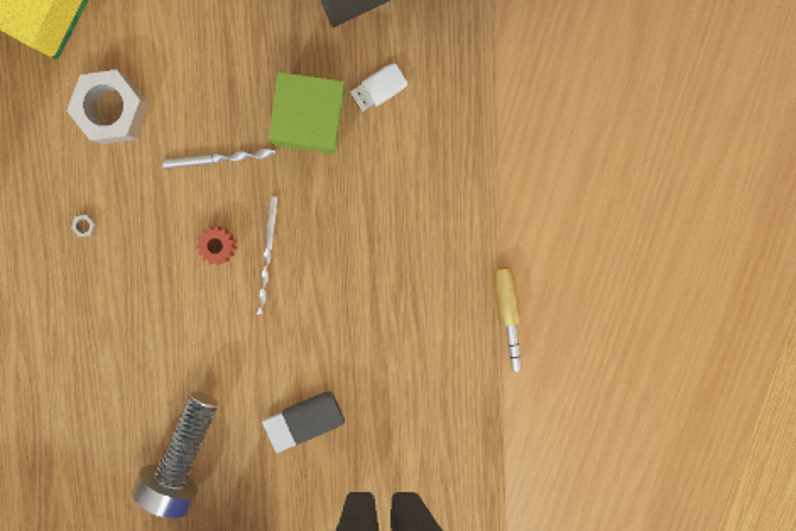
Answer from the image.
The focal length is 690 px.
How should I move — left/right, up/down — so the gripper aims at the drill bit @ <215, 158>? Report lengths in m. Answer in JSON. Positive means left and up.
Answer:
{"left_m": 0.081, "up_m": 0.089}
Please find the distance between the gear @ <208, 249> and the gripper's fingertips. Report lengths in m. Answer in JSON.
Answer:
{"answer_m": 0.300}
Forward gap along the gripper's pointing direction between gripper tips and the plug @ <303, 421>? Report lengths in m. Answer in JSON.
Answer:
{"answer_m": 0.283}
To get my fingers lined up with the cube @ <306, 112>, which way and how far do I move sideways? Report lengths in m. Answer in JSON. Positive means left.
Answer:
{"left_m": 0.024}
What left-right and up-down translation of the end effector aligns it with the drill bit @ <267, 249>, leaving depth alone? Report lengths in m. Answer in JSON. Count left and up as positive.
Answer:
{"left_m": 0.050, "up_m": 0.033}
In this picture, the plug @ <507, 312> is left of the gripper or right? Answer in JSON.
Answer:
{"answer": "right"}
